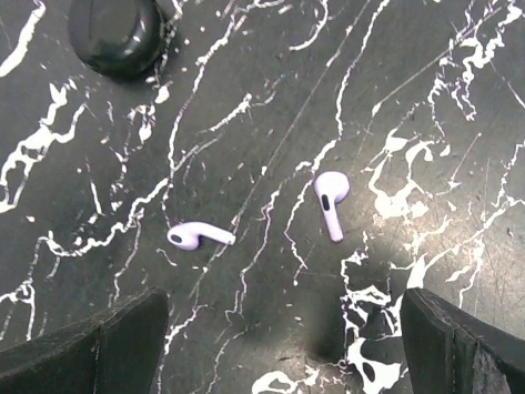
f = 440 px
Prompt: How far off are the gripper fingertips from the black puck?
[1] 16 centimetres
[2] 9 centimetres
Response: 1

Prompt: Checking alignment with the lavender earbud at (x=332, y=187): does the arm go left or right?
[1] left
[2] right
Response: 2

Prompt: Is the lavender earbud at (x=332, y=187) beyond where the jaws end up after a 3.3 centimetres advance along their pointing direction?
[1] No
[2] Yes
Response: 2

